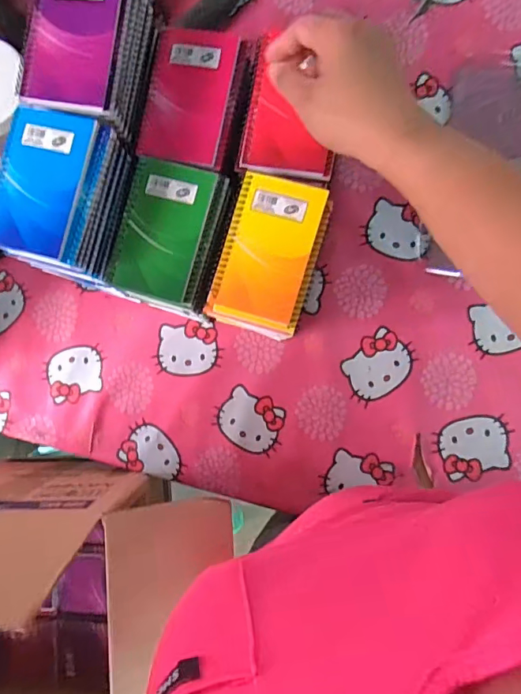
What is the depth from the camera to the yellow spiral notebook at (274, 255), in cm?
44.9
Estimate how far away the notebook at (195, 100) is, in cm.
47.0
